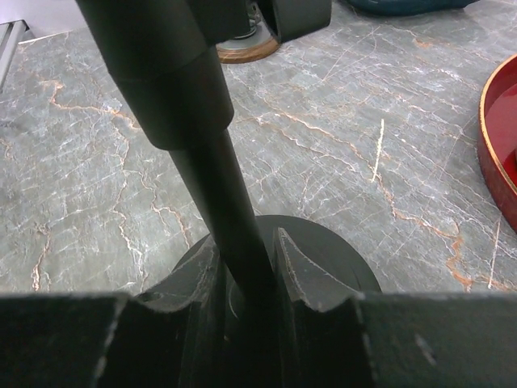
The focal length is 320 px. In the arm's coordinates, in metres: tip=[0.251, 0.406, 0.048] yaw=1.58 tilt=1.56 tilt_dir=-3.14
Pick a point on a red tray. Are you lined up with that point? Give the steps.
Red tray: pixel (498, 105)
Where the gripper would land, going straight down: (258, 277)
Gap right in the image ≈ 0.192 m
Gap up in the image ≈ 0.130 m
Image right, in the arm's axes = (cos(yaw), sin(yaw)) = (cos(1.58), sin(1.58)) = (-0.009, 1.000)
Image up, in the arm's axes = (-sin(yaw), cos(yaw)) = (-1.000, -0.009)
Move = gap right × image right + gap up × image up = 0.192 × (-0.009, 1.000) + 0.130 × (-1.000, -0.009) = (-0.132, 0.191) m
Goal = tip + move = (0.251, 0.406) + (-0.132, 0.191) = (0.119, 0.597) m
Distance to move = √((-0.132)² + 0.191²) = 0.232 m
Lined up (within 0.02 m)? 0.232 ≥ 0.02, so no
